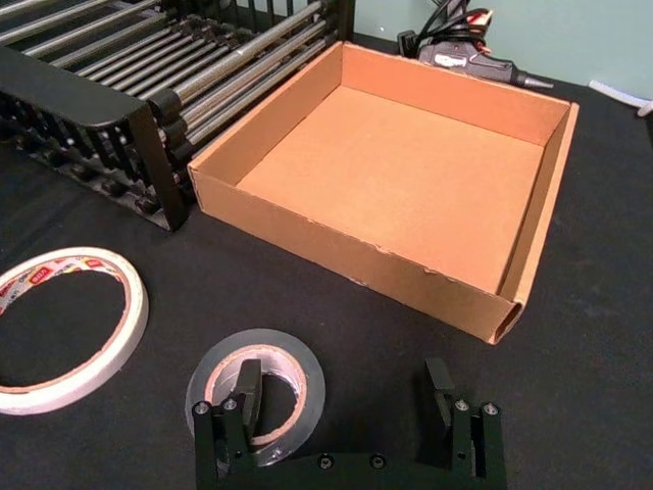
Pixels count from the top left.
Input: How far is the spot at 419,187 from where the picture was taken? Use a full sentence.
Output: The distance from the camera to the spot at 419,187 is 11.4 inches.
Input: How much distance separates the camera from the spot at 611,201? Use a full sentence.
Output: The distance between the camera and the spot at 611,201 comes out to 11.2 inches.
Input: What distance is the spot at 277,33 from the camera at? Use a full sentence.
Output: From the lens, the spot at 277,33 is about 10.9 inches away.
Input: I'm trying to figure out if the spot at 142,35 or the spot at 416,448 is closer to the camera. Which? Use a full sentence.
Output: Between the spot at 142,35 and the spot at 416,448, the one closer to the camera is the spot at 416,448.
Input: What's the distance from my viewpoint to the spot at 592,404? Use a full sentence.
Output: The range from the camera to the spot at 592,404 is 7.6 inches.
